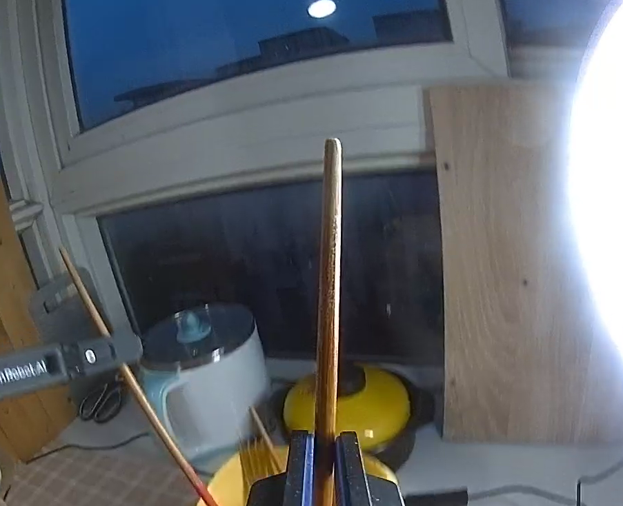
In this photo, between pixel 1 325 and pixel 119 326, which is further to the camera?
pixel 119 326

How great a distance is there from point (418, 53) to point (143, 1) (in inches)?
16.25

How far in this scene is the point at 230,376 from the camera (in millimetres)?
498

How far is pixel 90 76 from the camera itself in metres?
0.597

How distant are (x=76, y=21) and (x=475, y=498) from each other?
0.909 m

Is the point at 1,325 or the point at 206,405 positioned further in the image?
the point at 1,325

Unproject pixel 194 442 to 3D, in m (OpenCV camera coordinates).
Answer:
(-0.154, 0.240, 0.493)

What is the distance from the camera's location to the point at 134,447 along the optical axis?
0.550 metres

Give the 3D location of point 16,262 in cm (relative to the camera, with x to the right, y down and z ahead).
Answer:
(-48.5, -0.7, 58.2)

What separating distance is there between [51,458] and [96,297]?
31.4cm

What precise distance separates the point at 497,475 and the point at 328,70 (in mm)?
502

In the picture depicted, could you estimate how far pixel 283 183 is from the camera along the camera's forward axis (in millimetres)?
591

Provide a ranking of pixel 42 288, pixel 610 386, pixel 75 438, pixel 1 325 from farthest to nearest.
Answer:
pixel 42 288 > pixel 75 438 > pixel 1 325 > pixel 610 386

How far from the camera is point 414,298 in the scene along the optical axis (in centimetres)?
58.2

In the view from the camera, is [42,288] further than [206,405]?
Yes

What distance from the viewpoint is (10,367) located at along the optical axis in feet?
0.468

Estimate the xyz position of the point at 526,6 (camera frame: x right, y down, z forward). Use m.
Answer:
(0.244, -0.304, 0.392)

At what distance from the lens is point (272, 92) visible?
0.489 meters

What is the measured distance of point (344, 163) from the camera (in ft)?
1.644

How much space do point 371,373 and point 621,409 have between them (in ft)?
1.048

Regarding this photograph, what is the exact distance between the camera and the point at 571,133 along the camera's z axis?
35.9 cm

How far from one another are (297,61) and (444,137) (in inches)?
8.08

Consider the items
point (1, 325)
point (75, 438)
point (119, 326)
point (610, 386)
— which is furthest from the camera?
point (119, 326)
